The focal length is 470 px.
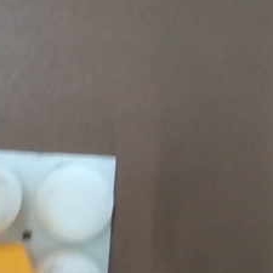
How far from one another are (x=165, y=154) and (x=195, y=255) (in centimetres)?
4.2

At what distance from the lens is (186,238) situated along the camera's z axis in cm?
18.8

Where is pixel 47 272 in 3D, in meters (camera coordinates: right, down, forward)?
(-0.029, 0.046, 0.152)

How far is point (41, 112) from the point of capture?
0.579 feet

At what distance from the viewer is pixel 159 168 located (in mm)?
186

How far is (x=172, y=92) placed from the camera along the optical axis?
0.617 feet

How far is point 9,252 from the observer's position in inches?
5.66

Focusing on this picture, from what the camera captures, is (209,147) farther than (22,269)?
Yes

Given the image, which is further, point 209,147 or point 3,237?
point 209,147

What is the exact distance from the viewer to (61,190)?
0.154m

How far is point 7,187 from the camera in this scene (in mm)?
147

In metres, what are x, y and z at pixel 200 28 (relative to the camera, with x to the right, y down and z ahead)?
(0.023, -0.040, 0.191)

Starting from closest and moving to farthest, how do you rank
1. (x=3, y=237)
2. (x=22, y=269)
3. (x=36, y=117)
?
(x=22, y=269), (x=3, y=237), (x=36, y=117)

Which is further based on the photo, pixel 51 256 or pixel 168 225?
pixel 168 225

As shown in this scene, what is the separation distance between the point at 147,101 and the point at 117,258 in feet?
0.202

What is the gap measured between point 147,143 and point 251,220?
5.2cm

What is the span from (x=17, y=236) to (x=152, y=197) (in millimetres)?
55

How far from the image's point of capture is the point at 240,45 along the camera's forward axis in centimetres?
19.4

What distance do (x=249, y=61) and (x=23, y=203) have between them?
10.3 cm

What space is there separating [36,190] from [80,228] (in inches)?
0.82

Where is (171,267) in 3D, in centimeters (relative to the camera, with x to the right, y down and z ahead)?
(1.4, 5.2, 18.7)

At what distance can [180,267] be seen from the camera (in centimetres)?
18.7

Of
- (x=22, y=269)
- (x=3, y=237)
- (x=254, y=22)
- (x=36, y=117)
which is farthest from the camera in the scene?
(x=254, y=22)
